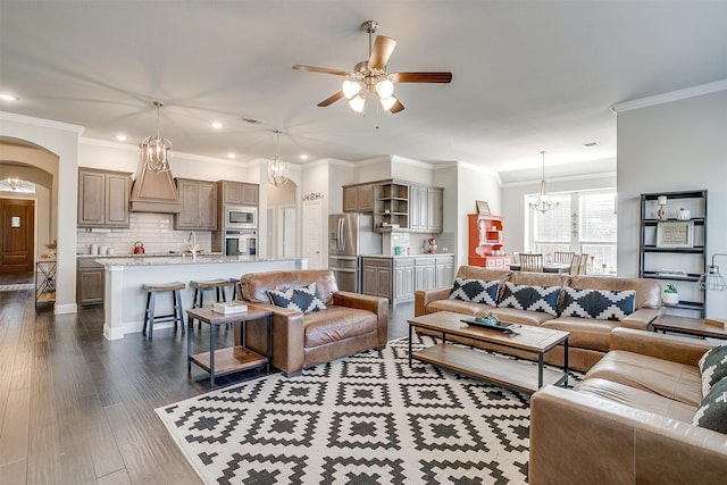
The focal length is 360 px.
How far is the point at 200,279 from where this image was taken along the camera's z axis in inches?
209

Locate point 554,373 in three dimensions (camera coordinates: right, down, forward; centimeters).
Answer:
(172, 117, 325)

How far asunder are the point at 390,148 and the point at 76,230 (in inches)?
222

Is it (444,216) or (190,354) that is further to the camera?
(444,216)

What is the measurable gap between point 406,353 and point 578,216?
681 centimetres

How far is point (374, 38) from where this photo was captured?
10.4ft

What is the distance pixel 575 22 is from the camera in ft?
9.62

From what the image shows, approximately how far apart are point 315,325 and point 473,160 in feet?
20.3

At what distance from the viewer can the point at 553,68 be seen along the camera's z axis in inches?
148

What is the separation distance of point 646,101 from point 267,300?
511 centimetres

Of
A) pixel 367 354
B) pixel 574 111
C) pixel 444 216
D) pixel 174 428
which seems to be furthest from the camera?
pixel 444 216

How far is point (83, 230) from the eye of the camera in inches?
263

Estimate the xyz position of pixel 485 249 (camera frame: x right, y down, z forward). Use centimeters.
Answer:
(291, 16, 865)

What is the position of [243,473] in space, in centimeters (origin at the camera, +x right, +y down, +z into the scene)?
(-63, 121, 190)

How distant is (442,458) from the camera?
205 cm

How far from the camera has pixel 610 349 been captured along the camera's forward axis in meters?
2.70

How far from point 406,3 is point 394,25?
11.4 inches

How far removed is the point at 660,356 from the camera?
246cm

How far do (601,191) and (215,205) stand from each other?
860cm

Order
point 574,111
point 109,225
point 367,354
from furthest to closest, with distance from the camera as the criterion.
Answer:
point 109,225 > point 574,111 > point 367,354

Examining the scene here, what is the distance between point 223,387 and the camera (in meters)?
2.99

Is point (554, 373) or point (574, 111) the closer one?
point (554, 373)

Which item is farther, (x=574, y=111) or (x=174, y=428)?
(x=574, y=111)
